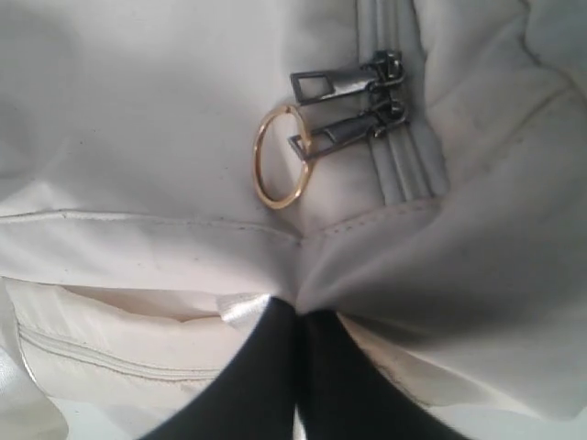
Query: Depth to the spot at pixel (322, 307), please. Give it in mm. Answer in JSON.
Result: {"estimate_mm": 105}
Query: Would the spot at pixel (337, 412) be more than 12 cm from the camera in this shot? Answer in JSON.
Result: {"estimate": false}
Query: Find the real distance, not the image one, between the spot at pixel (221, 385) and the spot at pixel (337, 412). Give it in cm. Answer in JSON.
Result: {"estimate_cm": 2.0}
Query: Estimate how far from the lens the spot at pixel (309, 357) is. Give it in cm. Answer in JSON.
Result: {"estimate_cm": 8.6}
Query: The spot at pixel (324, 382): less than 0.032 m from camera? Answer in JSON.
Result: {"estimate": false}
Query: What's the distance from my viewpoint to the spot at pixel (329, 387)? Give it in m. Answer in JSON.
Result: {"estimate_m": 0.073}
